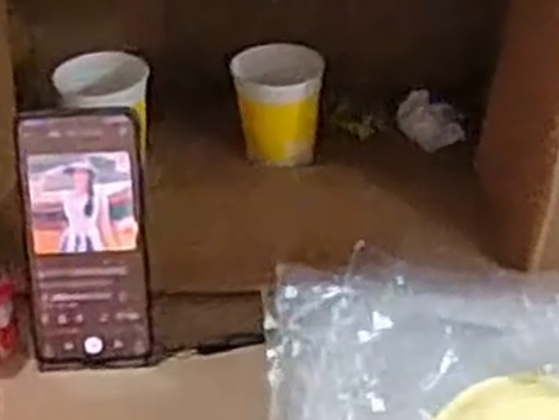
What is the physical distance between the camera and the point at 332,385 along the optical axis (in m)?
0.634

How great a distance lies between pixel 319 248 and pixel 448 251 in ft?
0.331

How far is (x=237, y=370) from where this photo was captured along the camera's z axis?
703 mm

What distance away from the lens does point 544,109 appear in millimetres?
710

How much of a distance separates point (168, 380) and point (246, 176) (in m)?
0.240

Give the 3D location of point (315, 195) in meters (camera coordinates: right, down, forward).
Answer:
(0.029, -0.011, 0.864)

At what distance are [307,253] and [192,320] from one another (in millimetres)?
103

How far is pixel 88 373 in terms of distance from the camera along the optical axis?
710 mm

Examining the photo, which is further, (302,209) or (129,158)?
(302,209)

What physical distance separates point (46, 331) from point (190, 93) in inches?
12.15

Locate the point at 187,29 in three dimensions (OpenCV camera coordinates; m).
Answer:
(-0.080, -0.157, 0.947)

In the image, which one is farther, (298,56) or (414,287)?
(298,56)

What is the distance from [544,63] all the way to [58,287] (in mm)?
345

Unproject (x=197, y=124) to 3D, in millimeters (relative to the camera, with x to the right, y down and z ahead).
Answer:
(-71, -74, 944)

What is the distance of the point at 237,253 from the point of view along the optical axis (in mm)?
828

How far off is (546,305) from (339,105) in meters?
0.297

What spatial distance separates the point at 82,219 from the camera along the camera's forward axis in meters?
0.693

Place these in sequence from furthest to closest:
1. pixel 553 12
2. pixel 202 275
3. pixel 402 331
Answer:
pixel 202 275 → pixel 553 12 → pixel 402 331

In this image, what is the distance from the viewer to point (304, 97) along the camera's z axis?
0.877 meters

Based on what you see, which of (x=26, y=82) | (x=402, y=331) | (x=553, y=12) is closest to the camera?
(x=402, y=331)

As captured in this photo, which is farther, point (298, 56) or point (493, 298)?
point (298, 56)

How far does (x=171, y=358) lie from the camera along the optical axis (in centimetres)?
71.9

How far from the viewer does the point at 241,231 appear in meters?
0.847
